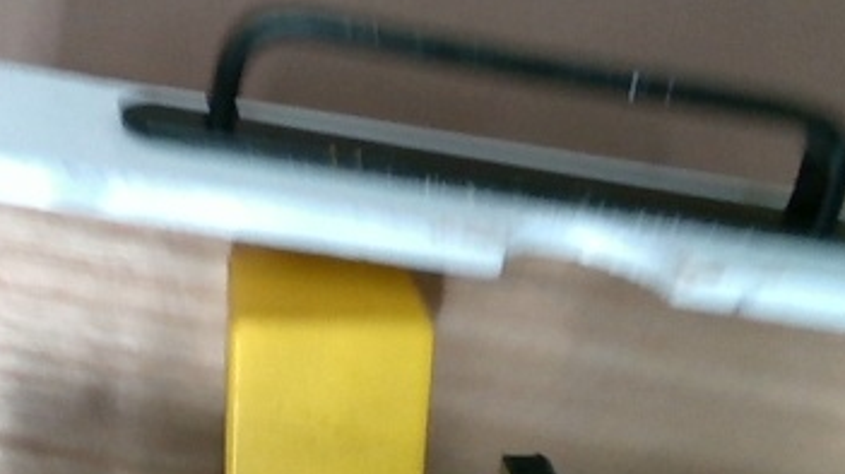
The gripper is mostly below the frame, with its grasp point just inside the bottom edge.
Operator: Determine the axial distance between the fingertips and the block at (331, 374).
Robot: Projected onto the approach axis, the distance from the fingertips to the block at (331, 374) comes to 6 centimeters.
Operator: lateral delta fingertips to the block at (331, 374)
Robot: The left/right displacement of the block at (331, 374) relative to the tool tip is 2 centimeters to the right.
